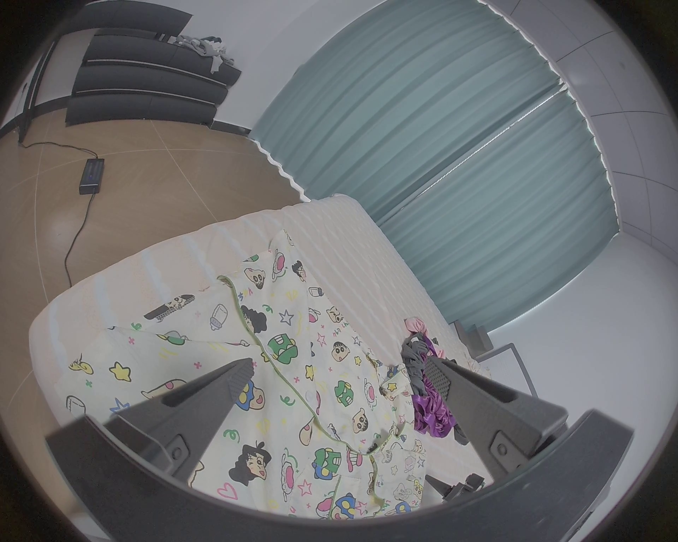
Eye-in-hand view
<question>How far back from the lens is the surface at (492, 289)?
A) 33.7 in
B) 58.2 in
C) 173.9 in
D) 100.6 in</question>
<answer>B</answer>
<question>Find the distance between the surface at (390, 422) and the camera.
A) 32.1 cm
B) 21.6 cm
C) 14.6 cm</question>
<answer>A</answer>
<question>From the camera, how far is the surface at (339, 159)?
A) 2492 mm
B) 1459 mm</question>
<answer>B</answer>
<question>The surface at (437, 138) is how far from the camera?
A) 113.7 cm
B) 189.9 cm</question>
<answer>A</answer>
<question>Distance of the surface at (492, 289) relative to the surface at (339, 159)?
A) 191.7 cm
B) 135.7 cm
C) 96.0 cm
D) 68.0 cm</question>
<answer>A</answer>
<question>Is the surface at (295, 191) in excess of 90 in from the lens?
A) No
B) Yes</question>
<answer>A</answer>
